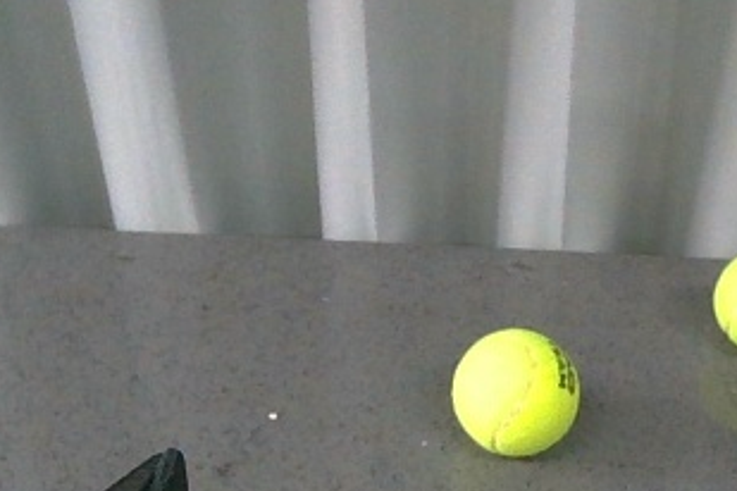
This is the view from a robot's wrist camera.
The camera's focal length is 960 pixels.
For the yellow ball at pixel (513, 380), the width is seven centimetres.
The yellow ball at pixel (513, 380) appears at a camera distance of forty-eight centimetres.
